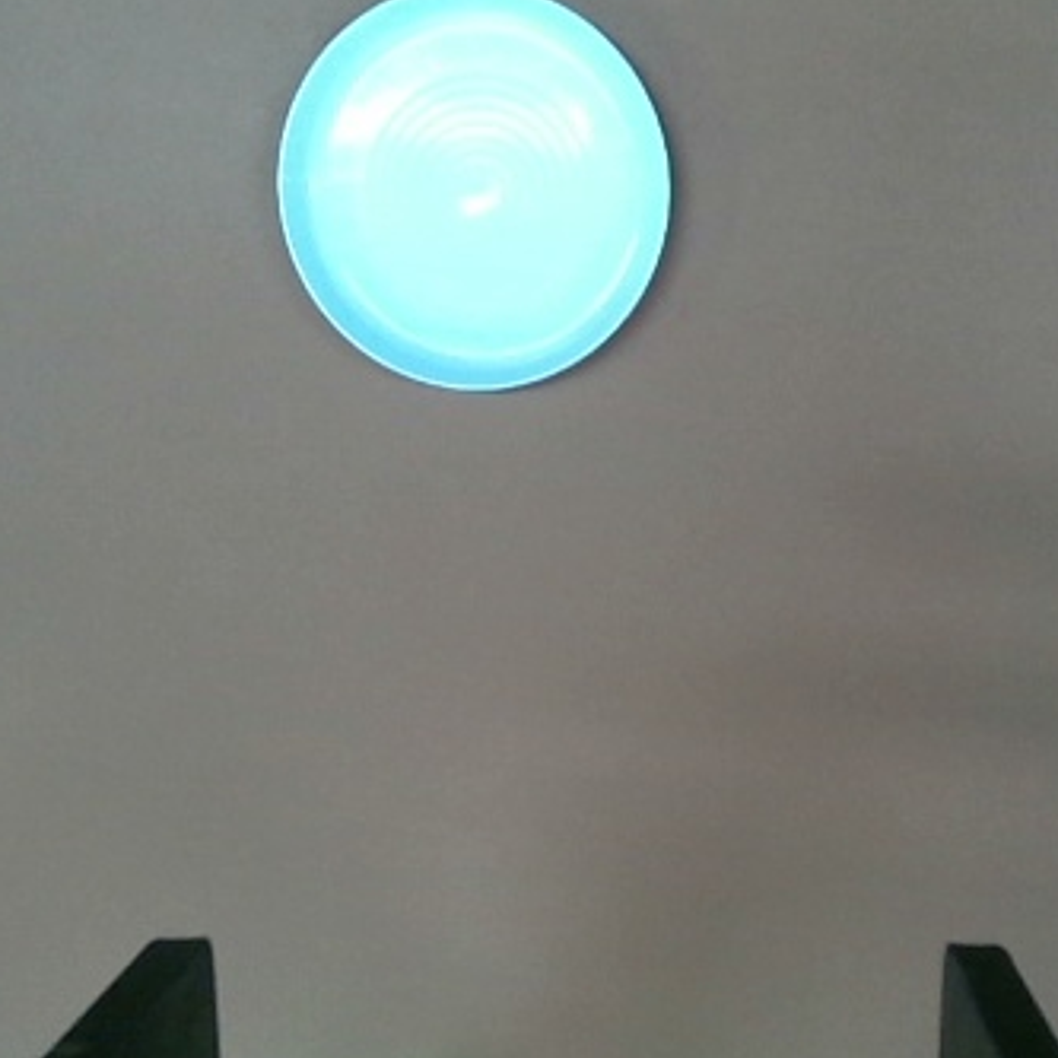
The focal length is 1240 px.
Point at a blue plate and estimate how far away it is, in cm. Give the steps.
Position in the image: (471, 150)
Edges: (331, 43), (614, 326)
Apparent size = √((614 − 331)² + (326 − 43)²) = 400 px
Real size ≈ 18.4 cm
Distance from the camera = focal length × real size / apparent size = 1240 × 18.4 / 400 = 57.0 cm
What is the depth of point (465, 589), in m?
0.639
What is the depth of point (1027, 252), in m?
0.589
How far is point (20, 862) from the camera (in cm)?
68.5
